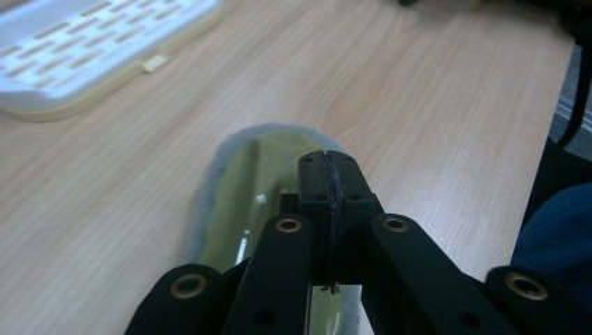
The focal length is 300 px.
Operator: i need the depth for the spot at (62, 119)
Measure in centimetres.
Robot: The camera is 17.8 cm from the spot at (62, 119).
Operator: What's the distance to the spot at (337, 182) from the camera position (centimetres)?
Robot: 9.4 cm.
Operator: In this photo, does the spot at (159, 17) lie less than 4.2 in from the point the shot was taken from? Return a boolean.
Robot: False
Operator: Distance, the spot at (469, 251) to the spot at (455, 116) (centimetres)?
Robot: Approximately 9.3 cm.
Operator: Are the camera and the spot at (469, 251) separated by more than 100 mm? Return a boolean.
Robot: True
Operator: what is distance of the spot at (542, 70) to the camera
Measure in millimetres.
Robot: It's about 236 mm away.
